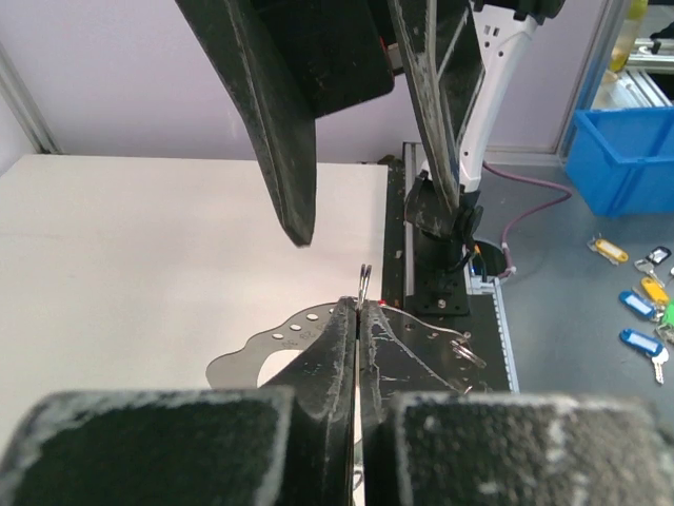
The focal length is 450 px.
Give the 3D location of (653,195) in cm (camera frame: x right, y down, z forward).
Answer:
(49.0, -8.9, 66.8)

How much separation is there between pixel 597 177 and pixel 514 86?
0.211 meters

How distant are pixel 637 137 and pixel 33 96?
3.621 feet

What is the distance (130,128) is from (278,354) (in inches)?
23.92

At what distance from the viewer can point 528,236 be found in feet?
2.230

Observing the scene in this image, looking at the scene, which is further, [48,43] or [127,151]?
[127,151]

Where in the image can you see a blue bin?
[652, 158]

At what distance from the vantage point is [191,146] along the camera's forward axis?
92.3 cm

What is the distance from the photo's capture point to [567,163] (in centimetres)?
78.1

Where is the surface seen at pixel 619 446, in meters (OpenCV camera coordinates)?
(0.020, 0.014, 0.030)

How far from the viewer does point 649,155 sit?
77.3 centimetres

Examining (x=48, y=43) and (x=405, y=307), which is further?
(x=48, y=43)

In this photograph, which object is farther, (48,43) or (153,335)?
(48,43)

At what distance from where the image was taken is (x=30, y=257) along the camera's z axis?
2.302 feet

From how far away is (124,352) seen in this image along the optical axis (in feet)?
1.884

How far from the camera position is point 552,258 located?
25.35 inches

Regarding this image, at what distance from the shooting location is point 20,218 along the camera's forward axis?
767 mm

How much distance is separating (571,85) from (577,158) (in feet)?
0.419
